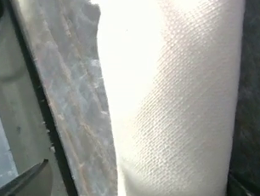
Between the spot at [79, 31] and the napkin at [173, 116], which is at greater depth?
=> It would be the spot at [79, 31].
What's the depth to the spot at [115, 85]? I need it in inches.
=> Roughly 4.6 inches from the viewpoint.
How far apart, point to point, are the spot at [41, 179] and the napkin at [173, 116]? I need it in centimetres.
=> Best guess: 6.3 centimetres.
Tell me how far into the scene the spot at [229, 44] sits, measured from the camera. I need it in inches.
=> 4.1 inches, roughly.
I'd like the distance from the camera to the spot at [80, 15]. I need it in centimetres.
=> 21.2 centimetres from the camera.
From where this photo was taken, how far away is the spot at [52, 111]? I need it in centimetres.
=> I'd estimate 28.1 centimetres.
